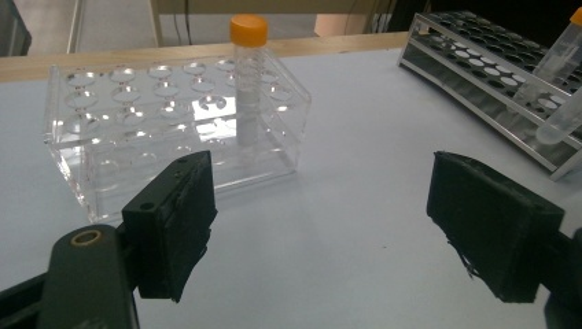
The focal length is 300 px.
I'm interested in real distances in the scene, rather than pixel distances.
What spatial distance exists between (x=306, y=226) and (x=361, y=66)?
284 mm

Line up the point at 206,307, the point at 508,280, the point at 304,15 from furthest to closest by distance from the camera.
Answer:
the point at 304,15 > the point at 206,307 > the point at 508,280

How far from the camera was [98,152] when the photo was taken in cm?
17.4

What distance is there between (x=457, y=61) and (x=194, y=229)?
0.396m

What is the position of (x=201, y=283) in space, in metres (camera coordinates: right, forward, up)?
(-0.054, 0.180, -0.072)

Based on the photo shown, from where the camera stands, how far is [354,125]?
1.037 feet

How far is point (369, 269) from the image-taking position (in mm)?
201

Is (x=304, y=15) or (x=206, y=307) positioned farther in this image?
(x=304, y=15)

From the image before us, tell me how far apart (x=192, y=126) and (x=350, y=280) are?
0.461ft

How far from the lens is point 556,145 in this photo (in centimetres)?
29.5

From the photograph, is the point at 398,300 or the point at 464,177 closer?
the point at 464,177

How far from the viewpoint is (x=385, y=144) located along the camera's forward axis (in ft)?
0.984

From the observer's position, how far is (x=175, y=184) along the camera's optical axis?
2.90 inches

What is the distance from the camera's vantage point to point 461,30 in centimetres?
36.0

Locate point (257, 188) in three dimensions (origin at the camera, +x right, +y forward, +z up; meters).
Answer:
(-0.026, 0.238, -0.019)

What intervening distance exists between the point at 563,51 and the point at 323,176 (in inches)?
10.58

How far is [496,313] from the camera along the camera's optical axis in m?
0.190
